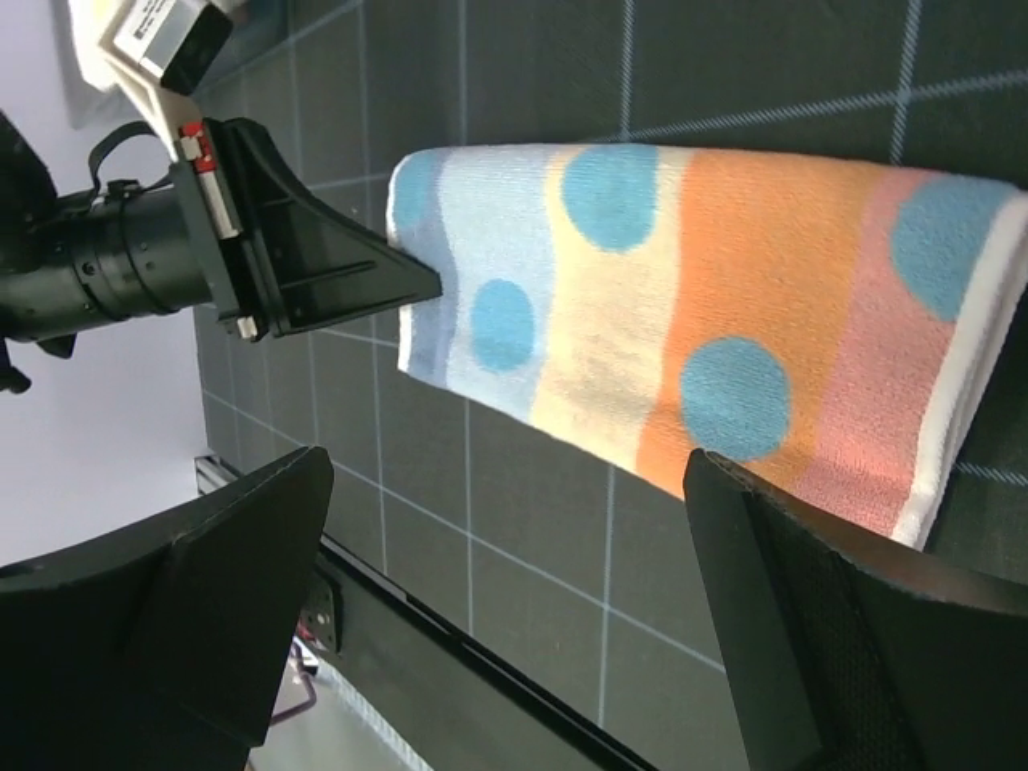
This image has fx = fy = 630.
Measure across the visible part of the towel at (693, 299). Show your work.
Real size ≈ 12.4 cm
Edges: (655, 483), (725, 152)
Size in the image = √((725 - 655)² + (483 - 152)²) = 338 px
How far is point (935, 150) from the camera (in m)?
0.18
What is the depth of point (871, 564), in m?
0.08
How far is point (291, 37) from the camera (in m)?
0.47
